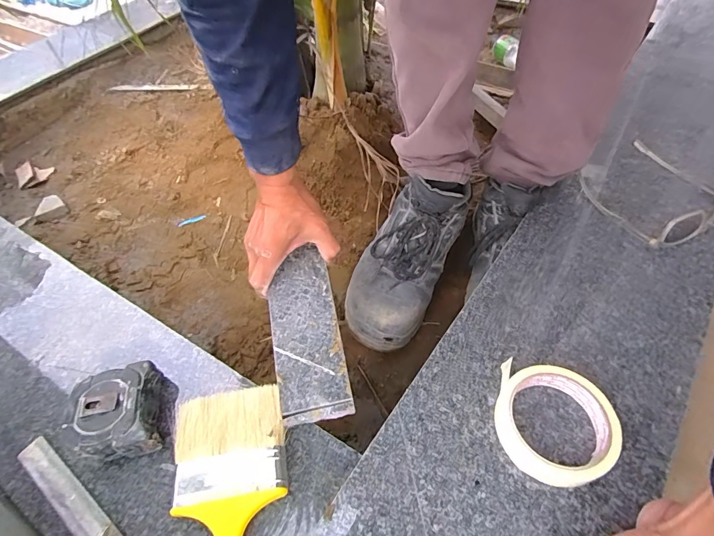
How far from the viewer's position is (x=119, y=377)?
15.51 inches

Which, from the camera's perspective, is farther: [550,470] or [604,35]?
[604,35]

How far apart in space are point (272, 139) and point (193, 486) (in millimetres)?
320

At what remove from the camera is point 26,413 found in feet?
1.369

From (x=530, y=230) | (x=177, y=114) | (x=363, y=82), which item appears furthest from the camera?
(x=177, y=114)

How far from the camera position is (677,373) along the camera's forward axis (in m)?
0.383

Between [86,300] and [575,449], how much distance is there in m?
0.565

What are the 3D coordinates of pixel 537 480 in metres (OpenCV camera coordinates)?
(0.150, 0.177, 0.333)

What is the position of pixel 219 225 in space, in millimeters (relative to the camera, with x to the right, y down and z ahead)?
(-235, -73, 685)

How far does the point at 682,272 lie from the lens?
1.477 feet

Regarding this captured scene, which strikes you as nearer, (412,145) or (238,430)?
(238,430)

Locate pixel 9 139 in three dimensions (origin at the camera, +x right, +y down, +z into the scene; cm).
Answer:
(-81.2, -30.0, 93.1)

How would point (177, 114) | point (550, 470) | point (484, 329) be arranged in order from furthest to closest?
point (177, 114) → point (484, 329) → point (550, 470)

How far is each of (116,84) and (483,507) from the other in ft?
4.034

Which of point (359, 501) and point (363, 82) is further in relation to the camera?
point (363, 82)

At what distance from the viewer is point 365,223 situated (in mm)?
663

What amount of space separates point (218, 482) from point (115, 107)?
102.4cm

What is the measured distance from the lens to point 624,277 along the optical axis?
1.485 feet

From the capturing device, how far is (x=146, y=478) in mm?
371

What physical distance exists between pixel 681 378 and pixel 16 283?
2.551 feet

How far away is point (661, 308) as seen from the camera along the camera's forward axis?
42.5 centimetres

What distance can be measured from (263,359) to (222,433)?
0.630 ft

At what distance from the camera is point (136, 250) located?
26.94 inches
